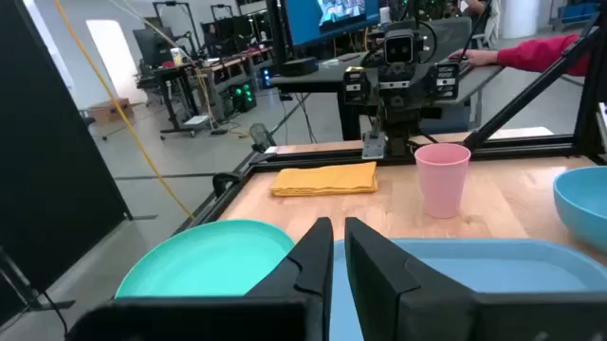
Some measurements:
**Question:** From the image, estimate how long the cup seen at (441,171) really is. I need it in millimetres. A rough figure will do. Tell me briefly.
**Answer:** The overall length of the cup seen at (441,171) works out to 123 mm.

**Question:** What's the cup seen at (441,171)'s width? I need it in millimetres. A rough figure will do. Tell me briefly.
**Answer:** Measured across, the cup seen at (441,171) comes to 70 mm.

